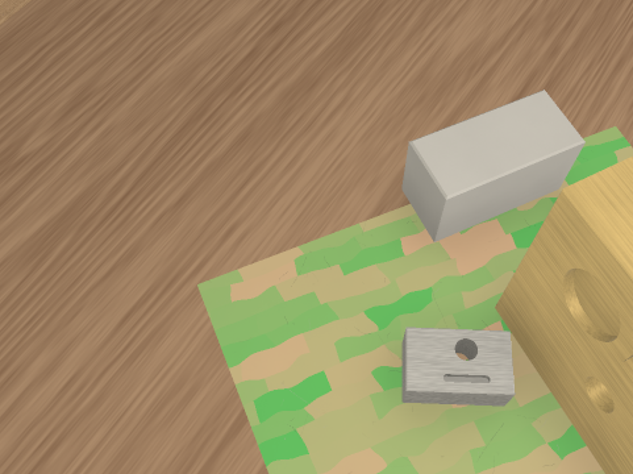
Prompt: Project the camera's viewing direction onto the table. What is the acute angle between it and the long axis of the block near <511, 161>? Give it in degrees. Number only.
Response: 70

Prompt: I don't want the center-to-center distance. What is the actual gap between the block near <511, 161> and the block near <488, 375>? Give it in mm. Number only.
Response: 73

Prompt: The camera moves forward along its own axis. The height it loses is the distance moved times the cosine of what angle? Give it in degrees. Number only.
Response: 30

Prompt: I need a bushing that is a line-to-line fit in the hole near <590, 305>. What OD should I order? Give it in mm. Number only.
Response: 39

